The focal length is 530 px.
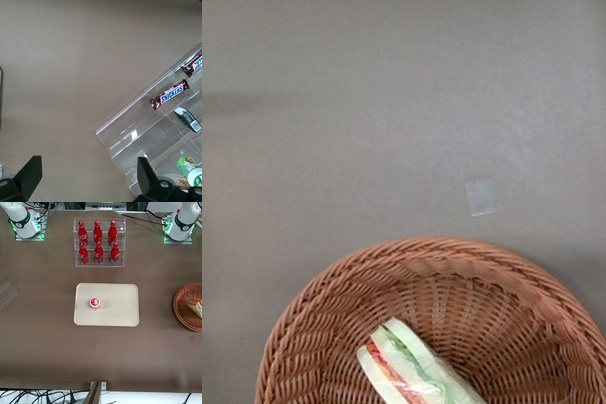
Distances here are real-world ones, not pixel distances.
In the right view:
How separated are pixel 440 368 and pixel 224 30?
0.348 metres

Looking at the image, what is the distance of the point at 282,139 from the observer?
497mm

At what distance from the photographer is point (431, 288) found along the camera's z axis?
1.500ft

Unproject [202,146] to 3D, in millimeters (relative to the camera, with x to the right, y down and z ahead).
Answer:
(-177, -49, 513)

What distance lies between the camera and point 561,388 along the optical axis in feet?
1.421

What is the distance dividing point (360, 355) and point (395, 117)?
20.5 centimetres

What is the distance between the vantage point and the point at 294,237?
0.497 metres

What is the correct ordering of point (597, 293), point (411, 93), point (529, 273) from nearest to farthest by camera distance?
point (529, 273)
point (597, 293)
point (411, 93)

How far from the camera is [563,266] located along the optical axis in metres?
0.446

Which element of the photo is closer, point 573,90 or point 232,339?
point 573,90

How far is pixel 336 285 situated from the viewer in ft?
1.397

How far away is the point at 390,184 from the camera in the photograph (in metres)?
0.478

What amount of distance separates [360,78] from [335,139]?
0.185 feet

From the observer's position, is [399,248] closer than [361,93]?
Yes

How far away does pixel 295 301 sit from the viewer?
0.435 meters

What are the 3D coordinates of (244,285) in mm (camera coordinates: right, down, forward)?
(-144, 77, 508)

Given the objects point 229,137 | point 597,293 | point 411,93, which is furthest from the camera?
point 229,137

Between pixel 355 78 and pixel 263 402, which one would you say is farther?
pixel 355 78

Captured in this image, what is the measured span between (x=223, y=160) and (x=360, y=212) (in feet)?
0.435

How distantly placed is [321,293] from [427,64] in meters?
0.212

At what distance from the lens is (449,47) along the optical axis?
1.525 feet

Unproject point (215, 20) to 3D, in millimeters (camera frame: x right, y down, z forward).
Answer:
(-162, -158, 508)

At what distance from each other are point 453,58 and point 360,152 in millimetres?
115
